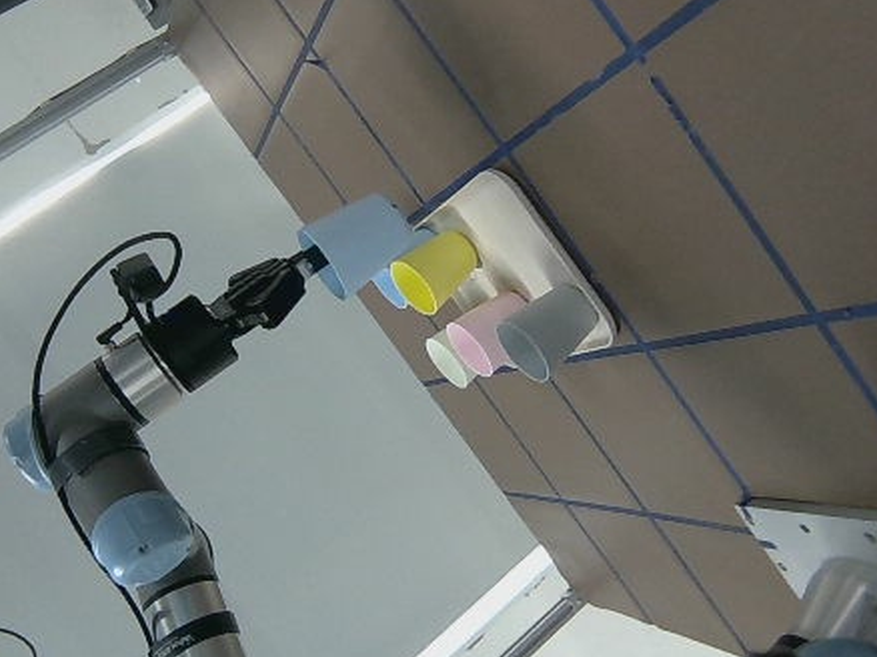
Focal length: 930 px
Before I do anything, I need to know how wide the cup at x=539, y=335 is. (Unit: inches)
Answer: roughly 2.5 in
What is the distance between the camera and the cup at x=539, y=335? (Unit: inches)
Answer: About 36.1 in.
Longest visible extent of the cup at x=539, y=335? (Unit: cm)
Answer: I'd put the cup at x=539, y=335 at 10.4 cm.
